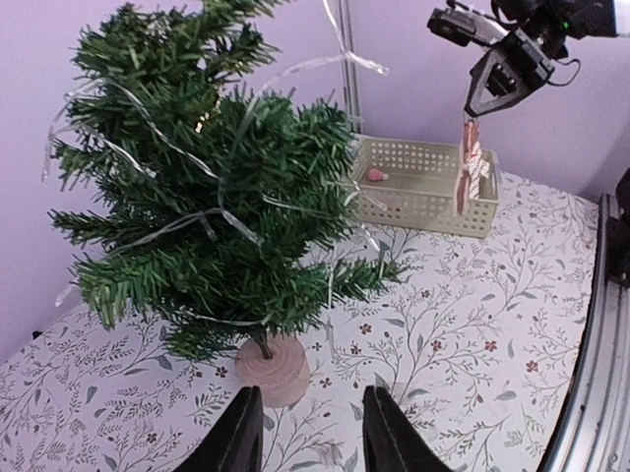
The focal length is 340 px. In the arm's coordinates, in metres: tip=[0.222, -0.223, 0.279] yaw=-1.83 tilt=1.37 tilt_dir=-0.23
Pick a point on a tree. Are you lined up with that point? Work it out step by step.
Tree: pixel (223, 287)
Going straight down, the gripper lands: below the image
Error right in the image ≈ -0.054 m
Error up in the image ≈ 0.084 m
Image right, in the arm's axes = (cos(yaw), sin(yaw)) = (cos(-1.83), sin(-1.83)) = (-0.256, -0.967)
Image up, in the arm's axes = (-sin(yaw), cos(yaw)) = (0.967, -0.256)
Move = error right × image right + error up × image up = -0.054 × (-0.256, -0.967) + 0.084 × (0.967, -0.256) = (0.095, 0.031) m
Target = tip + move = (0.222, -0.223) + (0.095, 0.031) = (0.317, -0.192) m
Distance to move = √(0.095² + 0.031²) = 0.100 m
Lined up (within 0.02 m)? 0.100 ≥ 0.02, so no
